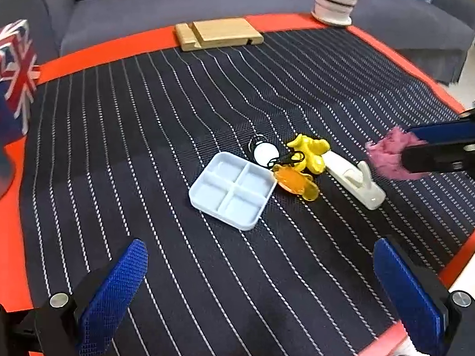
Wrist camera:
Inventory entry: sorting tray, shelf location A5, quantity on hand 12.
Let's figure out how wide the white compartment tray at (232, 190) is. Use millimeters. To grasp the white compartment tray at (232, 190), the gripper must open about 58 mm.
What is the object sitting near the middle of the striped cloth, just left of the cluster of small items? A tray with four compartments
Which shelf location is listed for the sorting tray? The sorting tray is listed at shelf location A5.
The white hook at (355, 176) and the black striped mat at (212, 110): which of them is farther from the lens? In this photo, of the white hook at (355, 176) and the black striped mat at (212, 110), the more distant one is the black striped mat.
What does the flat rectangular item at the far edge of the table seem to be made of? It seems to be made of wood.
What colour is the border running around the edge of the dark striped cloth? The border is a bright orange-red.
